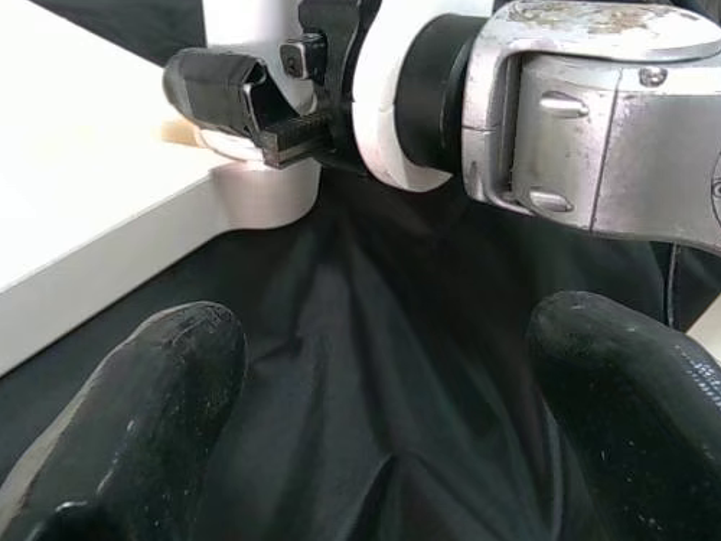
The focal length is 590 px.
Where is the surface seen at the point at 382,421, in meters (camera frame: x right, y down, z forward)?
(0.007, 0.050, 0.192)

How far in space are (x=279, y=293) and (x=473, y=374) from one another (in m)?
0.08

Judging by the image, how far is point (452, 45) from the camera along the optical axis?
15.7 centimetres

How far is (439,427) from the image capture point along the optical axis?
19.3 cm

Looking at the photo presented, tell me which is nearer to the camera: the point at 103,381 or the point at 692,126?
the point at 103,381

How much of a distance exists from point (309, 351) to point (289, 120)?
82 mm

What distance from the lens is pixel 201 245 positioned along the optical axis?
23.9cm

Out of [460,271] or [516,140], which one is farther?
[460,271]

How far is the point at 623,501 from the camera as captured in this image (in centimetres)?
7.2

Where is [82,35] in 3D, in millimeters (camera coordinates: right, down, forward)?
(-146, -123, 302)

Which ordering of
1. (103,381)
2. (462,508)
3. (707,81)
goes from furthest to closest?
(462,508) > (707,81) > (103,381)

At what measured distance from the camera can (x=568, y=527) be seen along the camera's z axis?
175 mm

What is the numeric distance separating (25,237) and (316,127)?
10.4 centimetres

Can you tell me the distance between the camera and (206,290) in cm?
22.1

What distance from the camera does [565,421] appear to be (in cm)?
8.8

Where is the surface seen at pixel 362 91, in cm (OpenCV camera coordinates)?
(0.0, -5.0, 16.6)

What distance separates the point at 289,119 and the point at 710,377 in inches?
5.60

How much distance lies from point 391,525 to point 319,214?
13.7 cm

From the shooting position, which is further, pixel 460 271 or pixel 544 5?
pixel 460 271

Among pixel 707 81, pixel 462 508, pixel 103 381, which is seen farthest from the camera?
pixel 462 508

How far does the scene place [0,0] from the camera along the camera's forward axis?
0.33 m

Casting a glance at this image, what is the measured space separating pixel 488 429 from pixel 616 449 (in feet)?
0.41

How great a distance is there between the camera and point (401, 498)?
0.577ft
